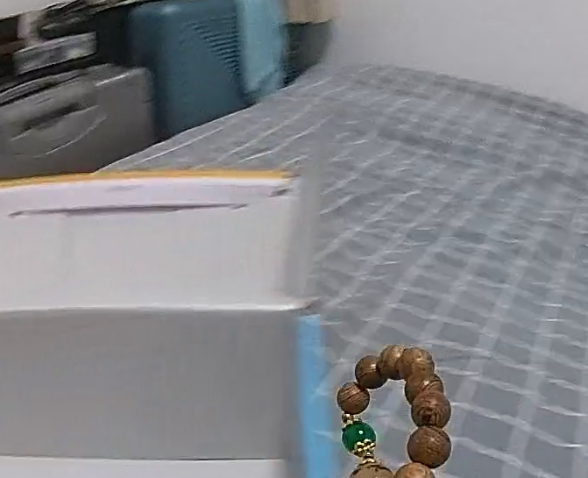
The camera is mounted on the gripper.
the spot at <395, 318> camera depth ... 484 millimetres
the spot at <115, 274> camera depth ... 504 millimetres
the spot at <309, 67> camera depth ... 1325 millimetres
the spot at <426, 67> camera depth ... 1192 millimetres
the spot at <94, 281> camera depth ... 502 millimetres
the spot at <446, 110> camera depth ... 1012 millimetres
